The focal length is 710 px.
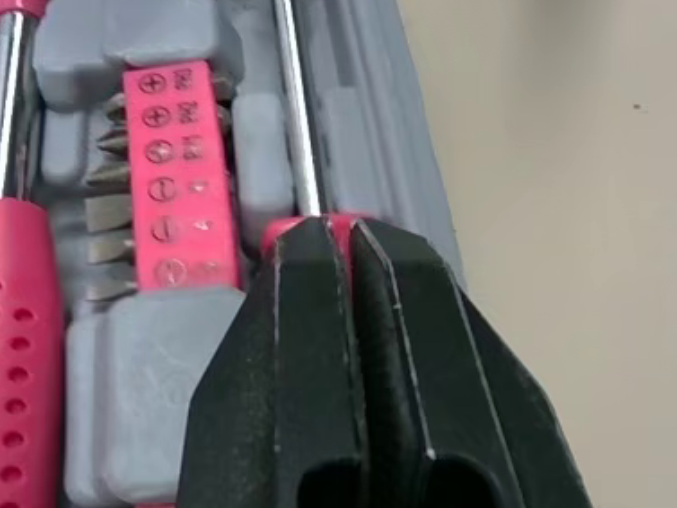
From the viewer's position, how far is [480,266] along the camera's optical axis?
128 mm

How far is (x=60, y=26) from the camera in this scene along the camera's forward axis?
0.443 feet

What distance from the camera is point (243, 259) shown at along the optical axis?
4.58 inches

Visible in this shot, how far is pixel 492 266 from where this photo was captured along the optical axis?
128 mm

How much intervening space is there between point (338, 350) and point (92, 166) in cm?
7.9

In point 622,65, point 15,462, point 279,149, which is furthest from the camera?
point 622,65

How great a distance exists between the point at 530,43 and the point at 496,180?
0.044m

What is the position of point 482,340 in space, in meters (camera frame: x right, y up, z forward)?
(0.014, -0.008, 0.069)

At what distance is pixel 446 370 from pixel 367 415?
1.0cm

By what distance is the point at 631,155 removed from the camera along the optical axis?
0.485ft

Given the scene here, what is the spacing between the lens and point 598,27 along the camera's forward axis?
17.0 cm

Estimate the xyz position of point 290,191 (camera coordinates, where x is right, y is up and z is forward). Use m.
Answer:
(-0.008, 0.011, 0.119)

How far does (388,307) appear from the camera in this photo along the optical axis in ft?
0.237

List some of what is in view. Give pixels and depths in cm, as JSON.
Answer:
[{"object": "pink-handled screwdriver", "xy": [295, 78], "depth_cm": 12.9}]

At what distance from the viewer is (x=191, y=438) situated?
0.196ft

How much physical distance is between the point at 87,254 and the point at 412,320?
0.070 meters

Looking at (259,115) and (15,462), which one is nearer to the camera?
(15,462)

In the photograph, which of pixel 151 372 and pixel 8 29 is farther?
pixel 8 29
